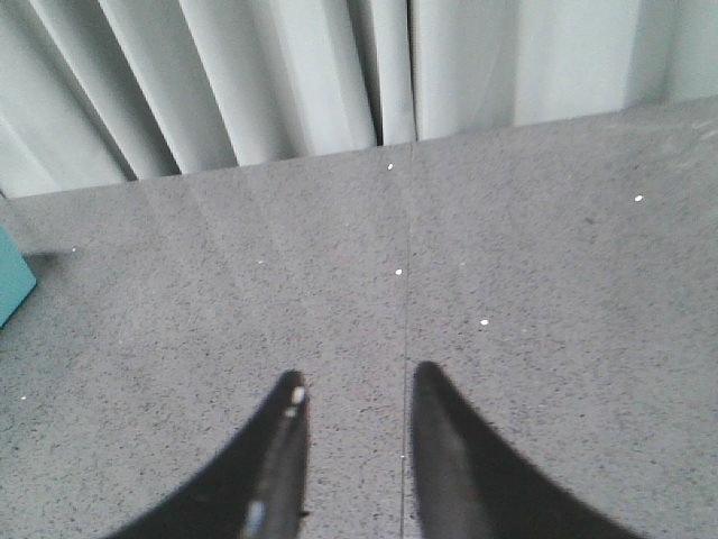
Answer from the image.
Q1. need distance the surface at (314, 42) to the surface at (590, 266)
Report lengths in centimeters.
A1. 37.7 cm

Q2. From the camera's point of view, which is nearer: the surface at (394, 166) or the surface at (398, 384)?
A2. Looks like the surface at (398, 384).

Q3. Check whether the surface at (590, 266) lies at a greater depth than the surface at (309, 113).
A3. No

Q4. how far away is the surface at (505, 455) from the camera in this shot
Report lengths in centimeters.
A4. Estimated at 7.9 cm.

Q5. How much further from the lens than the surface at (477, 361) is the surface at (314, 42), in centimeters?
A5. The surface at (314, 42) sits 19.5 cm further back.

